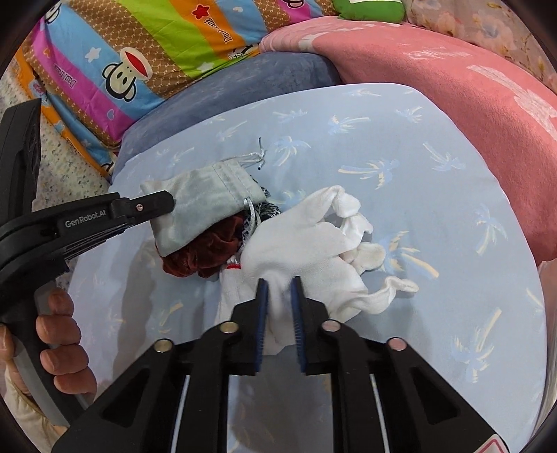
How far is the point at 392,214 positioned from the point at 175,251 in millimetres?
172

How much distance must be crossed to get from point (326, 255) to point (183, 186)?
12.9 centimetres

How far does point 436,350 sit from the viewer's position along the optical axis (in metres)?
0.10

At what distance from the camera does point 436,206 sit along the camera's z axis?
0.14m

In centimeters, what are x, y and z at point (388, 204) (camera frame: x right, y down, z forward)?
(8.7, -2.4, 15.8)

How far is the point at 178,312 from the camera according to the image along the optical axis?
0.16 m

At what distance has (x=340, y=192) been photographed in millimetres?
134

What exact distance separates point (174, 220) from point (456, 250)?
0.716 feet

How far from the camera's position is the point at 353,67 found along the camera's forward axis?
0.39 meters

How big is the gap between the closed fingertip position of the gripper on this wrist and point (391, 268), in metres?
0.08

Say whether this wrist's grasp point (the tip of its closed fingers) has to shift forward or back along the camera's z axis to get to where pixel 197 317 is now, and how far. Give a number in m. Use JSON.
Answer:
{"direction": "forward", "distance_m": 0.027}

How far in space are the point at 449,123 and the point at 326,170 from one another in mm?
195

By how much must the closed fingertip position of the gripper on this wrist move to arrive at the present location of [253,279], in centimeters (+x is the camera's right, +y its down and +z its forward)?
(-1.8, -0.8, 0.3)

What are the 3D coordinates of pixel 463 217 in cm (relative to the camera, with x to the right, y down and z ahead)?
(15.1, -1.4, 13.0)

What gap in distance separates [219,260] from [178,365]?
9.8cm

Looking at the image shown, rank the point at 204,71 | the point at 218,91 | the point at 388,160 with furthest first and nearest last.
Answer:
the point at 204,71, the point at 218,91, the point at 388,160

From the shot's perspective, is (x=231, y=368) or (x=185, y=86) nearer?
(x=231, y=368)

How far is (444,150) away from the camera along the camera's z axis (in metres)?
0.17

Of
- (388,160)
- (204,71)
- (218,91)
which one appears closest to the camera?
(388,160)

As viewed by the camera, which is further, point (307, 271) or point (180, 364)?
point (307, 271)

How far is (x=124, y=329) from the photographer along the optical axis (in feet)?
0.56

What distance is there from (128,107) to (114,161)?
0.878ft

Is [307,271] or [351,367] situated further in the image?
[307,271]

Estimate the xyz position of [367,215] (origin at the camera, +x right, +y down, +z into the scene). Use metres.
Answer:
(0.068, -0.015, 0.159)

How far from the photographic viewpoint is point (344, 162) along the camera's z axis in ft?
0.64

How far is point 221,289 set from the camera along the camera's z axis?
0.15 metres

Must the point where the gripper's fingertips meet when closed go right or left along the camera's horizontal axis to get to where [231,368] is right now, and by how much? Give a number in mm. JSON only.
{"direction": "left", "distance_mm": 18}
